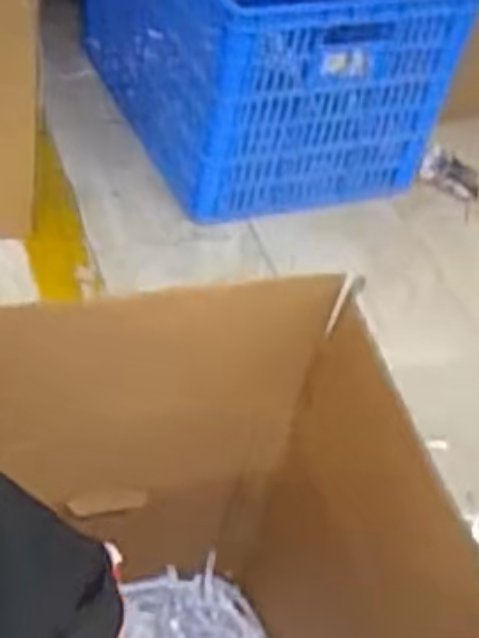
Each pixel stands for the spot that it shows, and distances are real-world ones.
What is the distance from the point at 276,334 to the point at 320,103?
3.105ft

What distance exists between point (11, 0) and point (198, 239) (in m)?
0.509

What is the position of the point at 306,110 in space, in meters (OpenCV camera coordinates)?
(0.105, -0.335, 1.720)

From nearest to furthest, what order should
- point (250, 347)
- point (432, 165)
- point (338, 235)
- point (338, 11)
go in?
point (250, 347) → point (338, 11) → point (338, 235) → point (432, 165)

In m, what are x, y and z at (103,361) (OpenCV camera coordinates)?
(-0.109, 0.034, 0.821)

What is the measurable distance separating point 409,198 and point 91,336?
47.71 inches

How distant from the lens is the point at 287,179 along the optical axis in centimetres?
182.7

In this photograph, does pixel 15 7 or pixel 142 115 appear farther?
pixel 142 115

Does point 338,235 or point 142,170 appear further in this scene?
point 142,170

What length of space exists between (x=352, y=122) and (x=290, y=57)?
0.565 feet

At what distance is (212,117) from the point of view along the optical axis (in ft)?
6.021

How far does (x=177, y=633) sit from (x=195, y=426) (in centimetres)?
29.8

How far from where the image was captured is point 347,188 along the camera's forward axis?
1.871 meters

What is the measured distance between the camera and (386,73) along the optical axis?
170.1 cm

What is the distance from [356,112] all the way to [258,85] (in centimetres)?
17.1

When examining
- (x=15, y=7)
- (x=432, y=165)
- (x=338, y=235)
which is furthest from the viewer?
(x=432, y=165)

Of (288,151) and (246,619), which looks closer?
(246,619)

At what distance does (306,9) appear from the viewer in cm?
160.1

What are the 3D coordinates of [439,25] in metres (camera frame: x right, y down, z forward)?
(0.298, -0.443, 1.646)

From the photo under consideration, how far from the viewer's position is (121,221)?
174.1cm

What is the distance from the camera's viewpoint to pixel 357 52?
163.9 cm

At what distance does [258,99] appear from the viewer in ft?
5.643

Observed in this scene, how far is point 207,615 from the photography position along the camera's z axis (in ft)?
3.702
